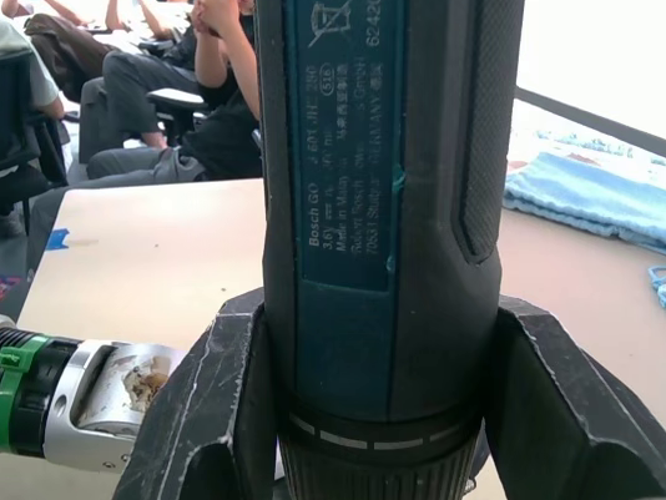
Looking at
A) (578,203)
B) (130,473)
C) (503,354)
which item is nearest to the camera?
(130,473)

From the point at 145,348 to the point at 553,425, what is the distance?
215 mm

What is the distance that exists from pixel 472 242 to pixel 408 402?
0.085 ft

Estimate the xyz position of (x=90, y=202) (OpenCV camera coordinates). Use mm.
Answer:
(-276, -54, 558)

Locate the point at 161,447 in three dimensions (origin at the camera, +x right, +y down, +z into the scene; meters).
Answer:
(-0.020, 0.023, 0.058)

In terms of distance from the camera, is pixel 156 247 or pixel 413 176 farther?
pixel 156 247

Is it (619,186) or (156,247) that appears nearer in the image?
(156,247)

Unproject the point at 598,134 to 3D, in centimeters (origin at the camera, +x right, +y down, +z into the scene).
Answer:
(52.7, -23.1, 95.8)

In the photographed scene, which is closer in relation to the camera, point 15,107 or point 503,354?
point 503,354

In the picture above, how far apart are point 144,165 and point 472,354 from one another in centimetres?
138.3

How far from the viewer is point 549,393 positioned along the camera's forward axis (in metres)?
0.06

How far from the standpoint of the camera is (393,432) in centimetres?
7.5

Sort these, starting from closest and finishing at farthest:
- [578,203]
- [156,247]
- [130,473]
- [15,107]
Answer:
[130,473] → [156,247] → [578,203] → [15,107]

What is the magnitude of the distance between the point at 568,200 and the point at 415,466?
2.014 feet

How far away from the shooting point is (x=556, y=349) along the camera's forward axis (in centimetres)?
6.8

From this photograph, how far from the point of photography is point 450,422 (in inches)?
3.02

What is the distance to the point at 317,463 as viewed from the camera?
3.19 inches

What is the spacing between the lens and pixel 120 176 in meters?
1.20

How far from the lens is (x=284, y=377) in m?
0.08

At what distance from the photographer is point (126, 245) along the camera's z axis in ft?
1.58

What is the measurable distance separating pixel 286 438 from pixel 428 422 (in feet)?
0.08

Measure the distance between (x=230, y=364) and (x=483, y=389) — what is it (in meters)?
0.04

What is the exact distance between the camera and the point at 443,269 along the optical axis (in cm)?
6.5
